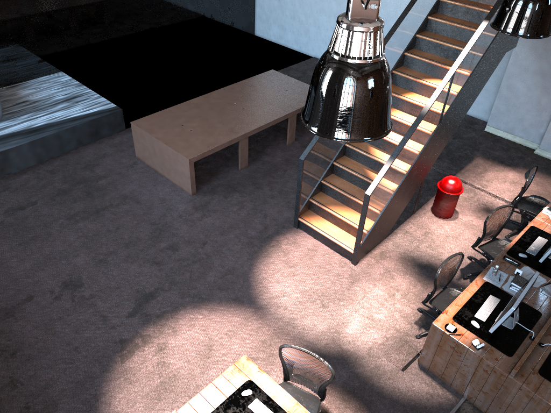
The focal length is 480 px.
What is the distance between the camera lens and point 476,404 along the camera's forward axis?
5.26 metres

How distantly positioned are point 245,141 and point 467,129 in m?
5.07

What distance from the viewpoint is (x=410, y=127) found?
6.24 m

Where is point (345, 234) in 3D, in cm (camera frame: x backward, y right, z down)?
(-713, 105, 42)

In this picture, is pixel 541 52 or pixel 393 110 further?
pixel 541 52

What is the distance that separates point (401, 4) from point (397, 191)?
6.01 m

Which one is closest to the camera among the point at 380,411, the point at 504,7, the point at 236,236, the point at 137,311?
the point at 504,7

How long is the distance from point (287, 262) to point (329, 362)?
5.61 feet

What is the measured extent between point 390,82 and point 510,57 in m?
9.04

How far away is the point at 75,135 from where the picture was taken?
8909mm

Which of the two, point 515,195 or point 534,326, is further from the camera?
point 515,195

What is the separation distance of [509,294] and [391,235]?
2.16m

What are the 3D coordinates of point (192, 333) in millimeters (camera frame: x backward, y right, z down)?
(-5883, -1018, 1562)

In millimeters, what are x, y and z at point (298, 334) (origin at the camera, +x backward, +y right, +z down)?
(-5936, 291, 1590)

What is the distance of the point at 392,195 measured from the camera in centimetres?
681

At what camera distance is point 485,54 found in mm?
6893

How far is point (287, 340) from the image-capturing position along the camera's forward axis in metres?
5.85

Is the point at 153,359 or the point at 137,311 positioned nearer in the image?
the point at 153,359

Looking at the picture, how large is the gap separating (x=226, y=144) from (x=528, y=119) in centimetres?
616

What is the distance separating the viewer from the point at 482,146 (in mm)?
9772

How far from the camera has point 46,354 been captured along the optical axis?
5573 millimetres

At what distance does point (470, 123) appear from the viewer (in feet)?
34.4

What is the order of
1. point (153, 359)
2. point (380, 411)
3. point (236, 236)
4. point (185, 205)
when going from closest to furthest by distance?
1. point (380, 411)
2. point (153, 359)
3. point (236, 236)
4. point (185, 205)
